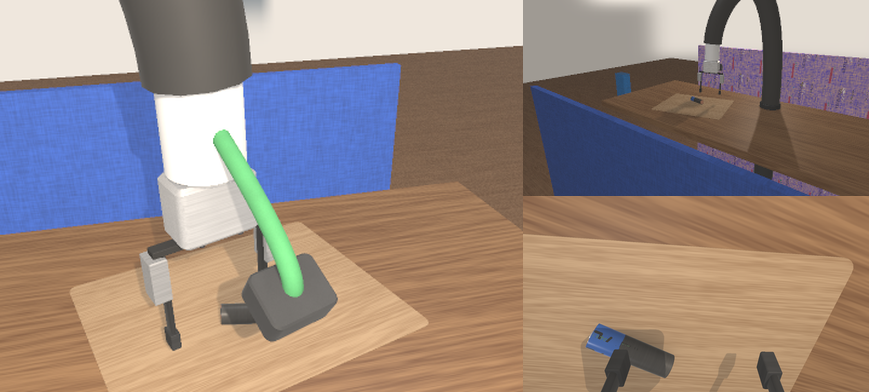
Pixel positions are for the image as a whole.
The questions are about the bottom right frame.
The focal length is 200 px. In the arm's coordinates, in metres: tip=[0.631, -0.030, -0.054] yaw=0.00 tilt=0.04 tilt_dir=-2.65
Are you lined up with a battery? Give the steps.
Battery: pixel (635, 348)
Spot straight below the gripper: (696, 318)
Error right in the picture ~ -0.049 m
Error up in the picture ~ -0.021 m
Picture right, in the arm's axes = (cos(yaw), sin(yaw)) = (cos(0.00), sin(0.00)) = (1.000, 0.000)
Picture up, in the arm's axes = (-sin(yaw), cos(yaw)) = (0.000, 1.000)
Move = error right * picture right + error up * picture up = -0.049 * (1.000, 0.000) + (-0.021) * (0.000, 1.000) = (-0.049, -0.021) m
Target = tip + move = (0.631, -0.030) + (-0.049, -0.021) = (0.582, -0.051) m
Length of the move = sqrt((-0.049)**2 + (-0.021)**2) = 0.053 m
Lined up (within 0.02 m)? 0.053 >= 0.02, so no
